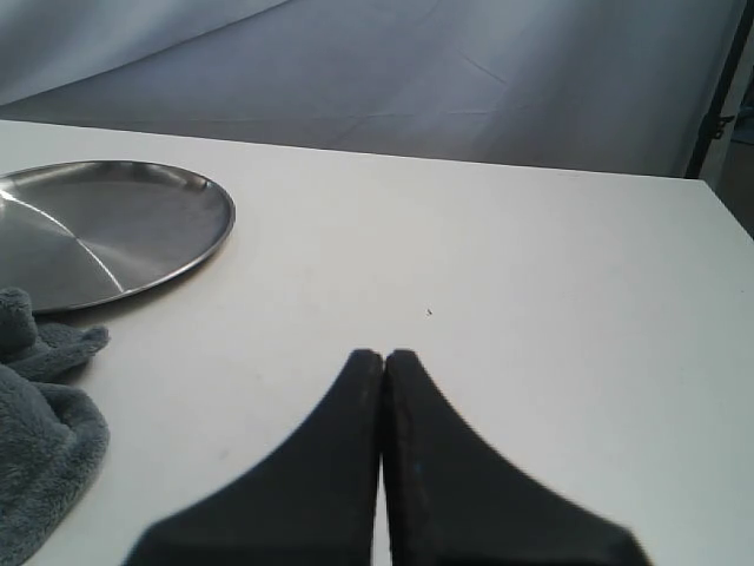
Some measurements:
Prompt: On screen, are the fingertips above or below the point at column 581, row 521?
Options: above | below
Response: above

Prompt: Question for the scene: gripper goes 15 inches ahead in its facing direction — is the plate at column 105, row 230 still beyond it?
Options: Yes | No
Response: No

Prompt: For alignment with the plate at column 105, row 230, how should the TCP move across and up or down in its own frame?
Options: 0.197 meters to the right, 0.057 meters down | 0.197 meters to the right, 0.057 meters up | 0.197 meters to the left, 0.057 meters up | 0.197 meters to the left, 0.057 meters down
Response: 0.197 meters to the left, 0.057 meters down

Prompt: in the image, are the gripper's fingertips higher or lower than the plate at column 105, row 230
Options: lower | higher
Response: lower

